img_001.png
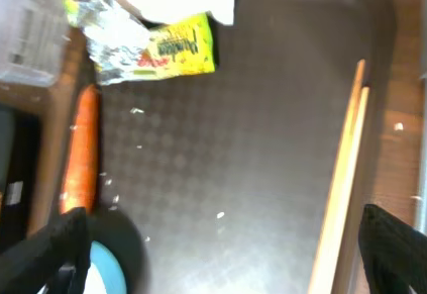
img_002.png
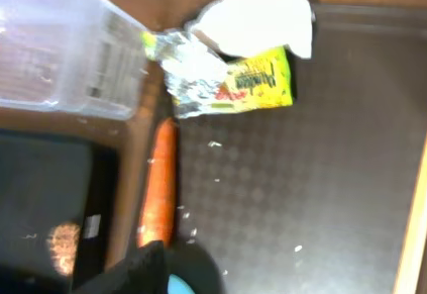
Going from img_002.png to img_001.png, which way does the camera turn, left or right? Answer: right
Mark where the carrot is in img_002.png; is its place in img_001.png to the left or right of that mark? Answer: left
